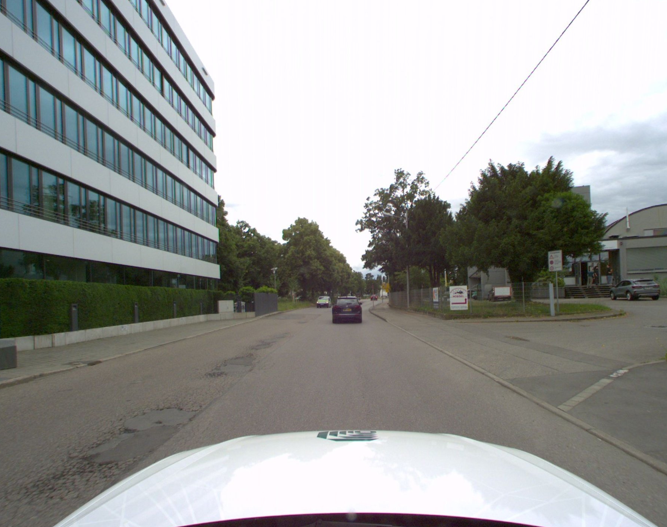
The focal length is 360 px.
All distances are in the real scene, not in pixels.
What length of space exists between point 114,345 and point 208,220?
2314cm

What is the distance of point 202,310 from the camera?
2547cm

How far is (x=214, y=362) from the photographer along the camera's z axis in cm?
884

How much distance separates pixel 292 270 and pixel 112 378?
54.4 meters

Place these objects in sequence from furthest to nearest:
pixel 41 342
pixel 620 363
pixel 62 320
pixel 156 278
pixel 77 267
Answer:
1. pixel 156 278
2. pixel 77 267
3. pixel 62 320
4. pixel 41 342
5. pixel 620 363

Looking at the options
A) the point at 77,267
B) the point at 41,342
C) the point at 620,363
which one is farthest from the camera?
the point at 77,267

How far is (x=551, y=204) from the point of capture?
60.8 feet

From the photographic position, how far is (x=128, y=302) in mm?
16953

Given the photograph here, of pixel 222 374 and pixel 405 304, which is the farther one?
pixel 405 304

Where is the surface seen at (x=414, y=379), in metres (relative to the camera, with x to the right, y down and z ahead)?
(1.48, 2.10, 6.43)

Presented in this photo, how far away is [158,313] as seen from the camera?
19427 mm

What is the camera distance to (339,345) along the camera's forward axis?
449 inches

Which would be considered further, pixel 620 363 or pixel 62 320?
pixel 62 320

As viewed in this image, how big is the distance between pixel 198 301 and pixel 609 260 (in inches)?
1470

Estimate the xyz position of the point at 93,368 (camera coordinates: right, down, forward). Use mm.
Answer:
(-5738, 2489, 8623)

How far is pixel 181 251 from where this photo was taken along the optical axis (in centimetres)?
2824

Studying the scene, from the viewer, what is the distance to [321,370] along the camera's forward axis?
7.30 meters

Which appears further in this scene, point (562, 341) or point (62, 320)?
point (62, 320)

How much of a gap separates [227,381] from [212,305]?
2106 centimetres

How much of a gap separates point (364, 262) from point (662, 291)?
27582mm

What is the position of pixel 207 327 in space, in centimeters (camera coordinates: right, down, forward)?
(-713, 361, 2038)

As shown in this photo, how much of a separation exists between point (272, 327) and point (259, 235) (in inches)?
1846

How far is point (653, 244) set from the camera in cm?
3257
